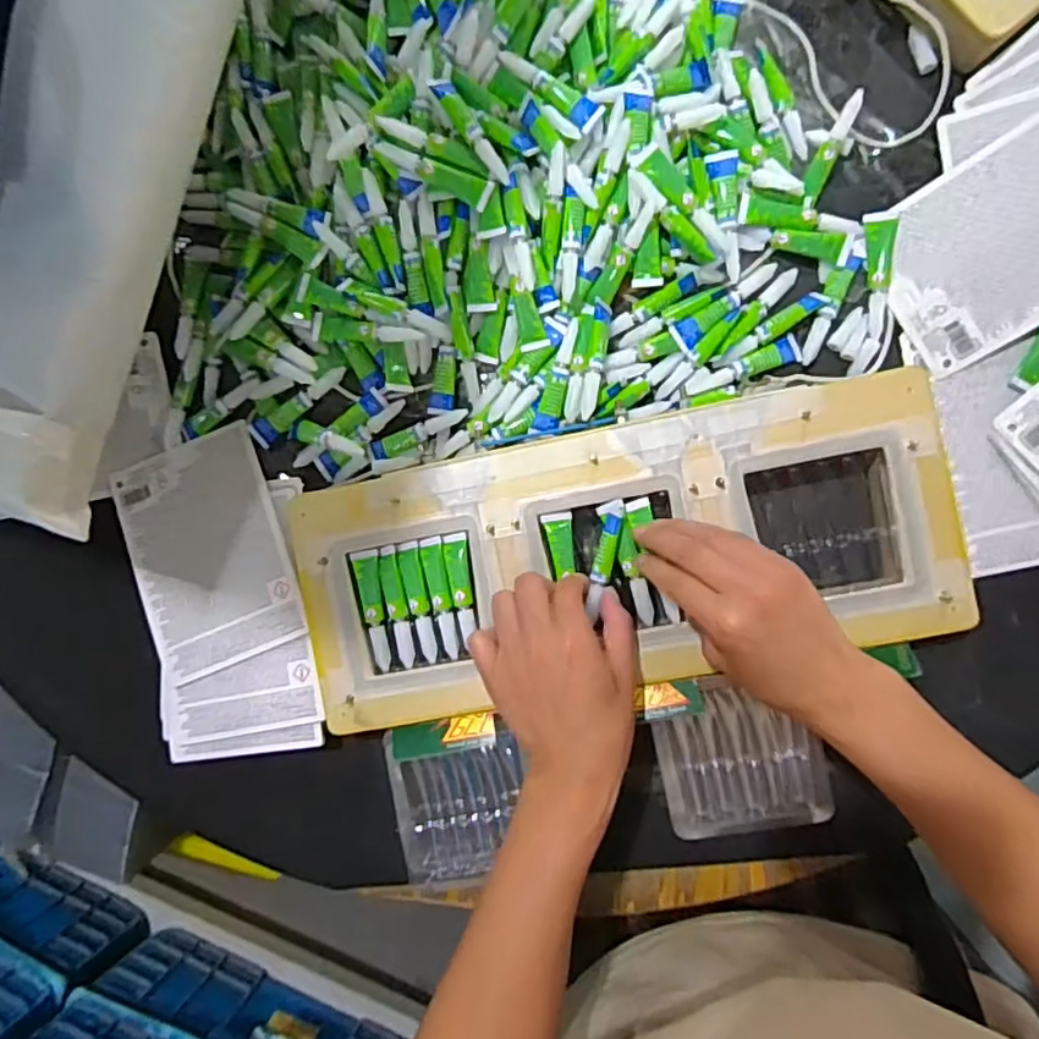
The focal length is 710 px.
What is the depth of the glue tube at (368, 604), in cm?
48.7
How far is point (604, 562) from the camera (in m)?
0.452
